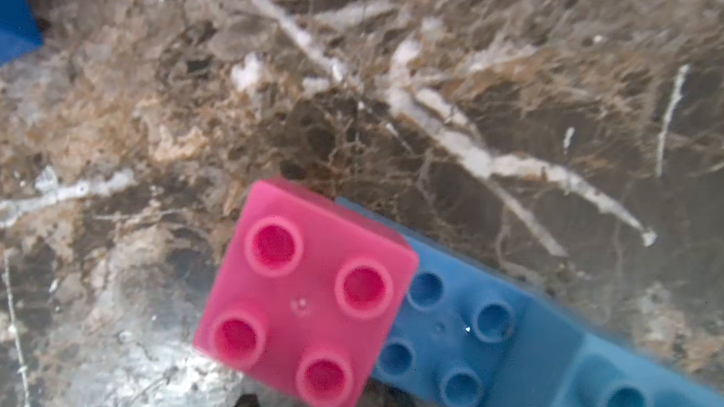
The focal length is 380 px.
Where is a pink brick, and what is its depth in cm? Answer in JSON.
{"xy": [315, 273], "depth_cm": 6.9}
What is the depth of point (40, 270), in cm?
10.8
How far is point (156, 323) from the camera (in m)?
0.109
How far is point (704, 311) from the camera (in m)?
0.107
